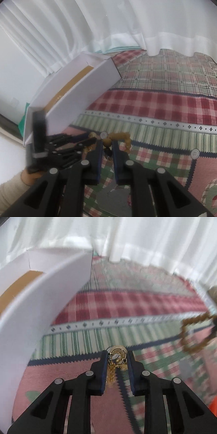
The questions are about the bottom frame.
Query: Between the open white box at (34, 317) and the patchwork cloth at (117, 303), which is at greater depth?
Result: patchwork cloth
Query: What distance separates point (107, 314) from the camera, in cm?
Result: 22.3
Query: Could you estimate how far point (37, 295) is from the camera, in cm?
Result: 12.1
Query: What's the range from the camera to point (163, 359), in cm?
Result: 18.3
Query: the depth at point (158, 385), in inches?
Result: 2.3
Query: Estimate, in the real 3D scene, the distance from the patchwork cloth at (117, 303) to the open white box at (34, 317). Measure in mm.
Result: 186
